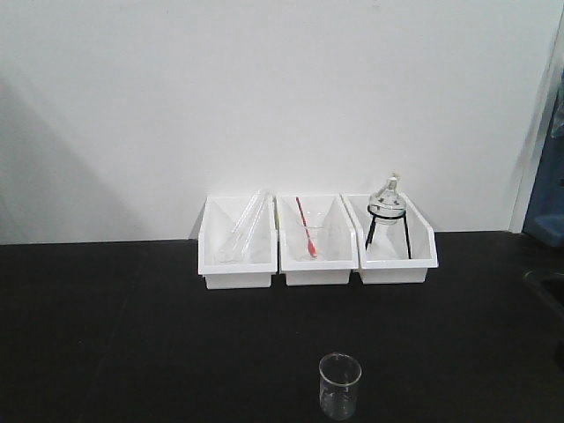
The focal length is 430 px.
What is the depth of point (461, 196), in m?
1.078
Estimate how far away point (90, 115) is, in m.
0.938
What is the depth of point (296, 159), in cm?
100.5
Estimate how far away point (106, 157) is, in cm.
97.8
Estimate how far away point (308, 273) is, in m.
0.872
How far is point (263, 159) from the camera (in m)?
0.998
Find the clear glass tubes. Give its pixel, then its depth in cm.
(241, 223), 103.4 cm
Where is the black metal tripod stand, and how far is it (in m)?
(370, 234), 1.051 m
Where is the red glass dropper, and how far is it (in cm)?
(311, 246), 98.4 cm
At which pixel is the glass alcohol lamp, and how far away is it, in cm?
(388, 200), 91.7 cm
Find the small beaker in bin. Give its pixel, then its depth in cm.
(313, 237), 99.7 cm
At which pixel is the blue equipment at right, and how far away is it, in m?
(544, 225), 1.044 m
